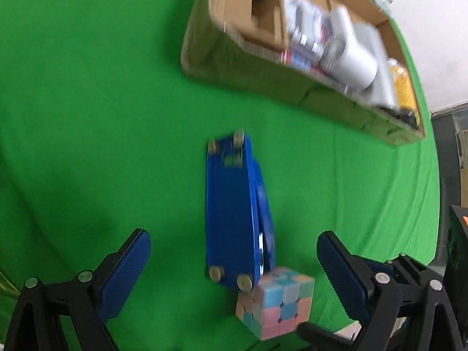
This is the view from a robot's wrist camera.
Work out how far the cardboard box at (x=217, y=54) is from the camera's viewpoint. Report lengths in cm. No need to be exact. 17
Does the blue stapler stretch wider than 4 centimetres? yes
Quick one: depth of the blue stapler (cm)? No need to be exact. 17
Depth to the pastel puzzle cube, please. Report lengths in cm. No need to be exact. 17
